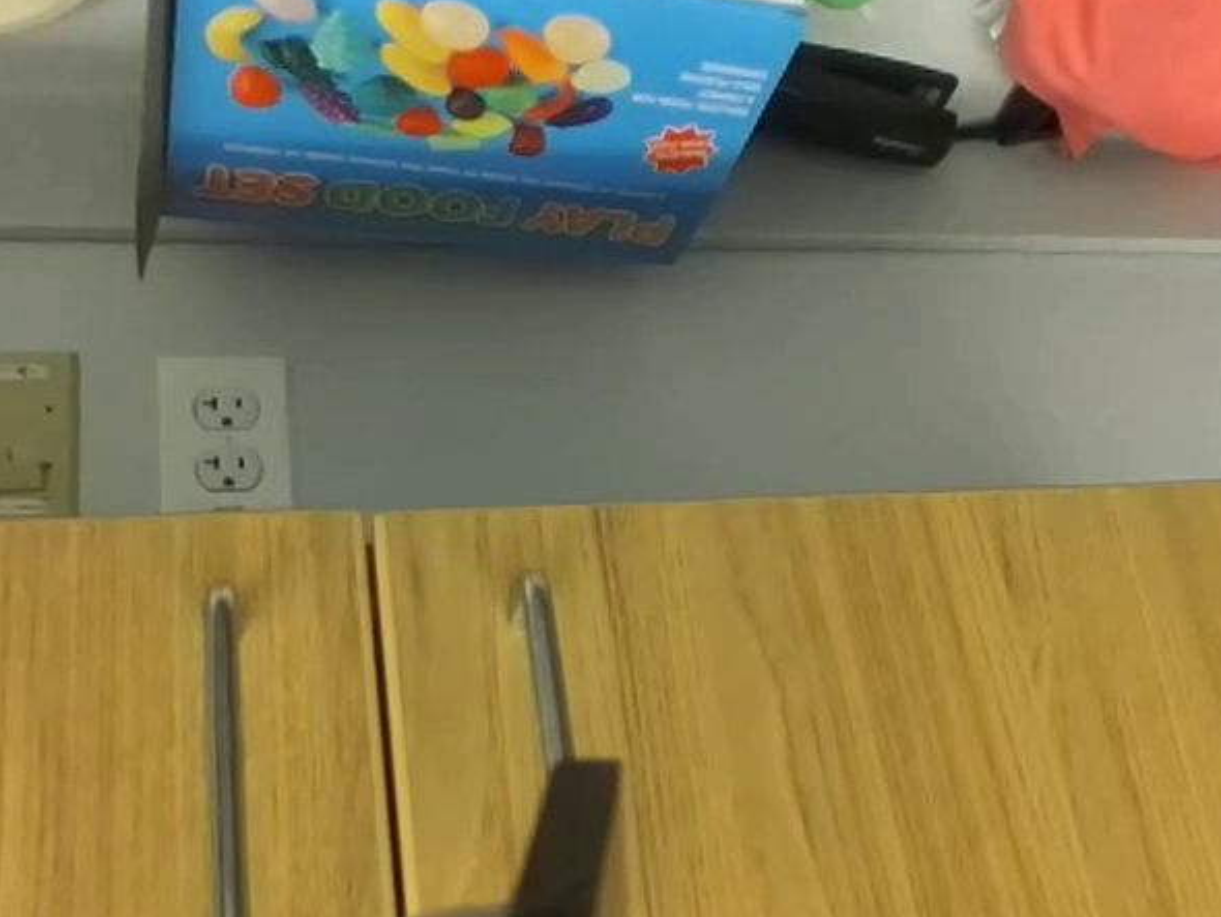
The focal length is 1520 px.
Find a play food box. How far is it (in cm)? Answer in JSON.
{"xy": [468, 54], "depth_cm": 69.1}
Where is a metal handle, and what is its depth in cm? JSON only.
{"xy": [220, 597], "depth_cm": 40.0}
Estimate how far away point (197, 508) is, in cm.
79.9
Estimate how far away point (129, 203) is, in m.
0.872
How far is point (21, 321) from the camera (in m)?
0.823
